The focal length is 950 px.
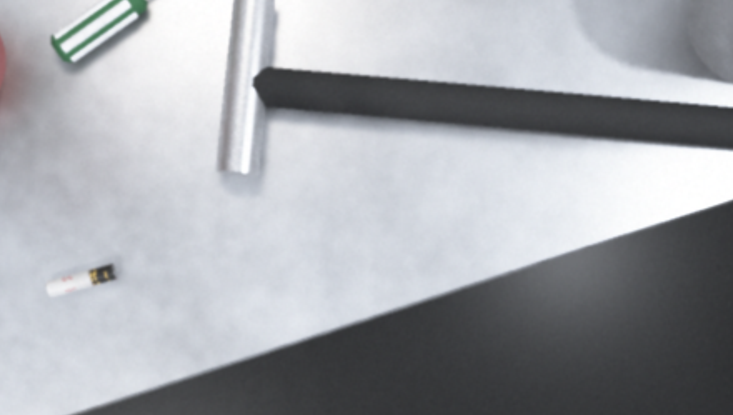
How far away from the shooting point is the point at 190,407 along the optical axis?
1208 mm

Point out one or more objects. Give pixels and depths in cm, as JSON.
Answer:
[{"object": "battery", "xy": [82, 280], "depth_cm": 57.8}, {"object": "screwdriver", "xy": [115, 10], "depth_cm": 57.8}]

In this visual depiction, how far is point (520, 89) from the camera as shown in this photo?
1.929 ft

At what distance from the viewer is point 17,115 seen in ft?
1.946

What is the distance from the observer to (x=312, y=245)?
0.596m

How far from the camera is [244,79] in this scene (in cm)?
57.4

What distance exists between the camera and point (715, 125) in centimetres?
58.5
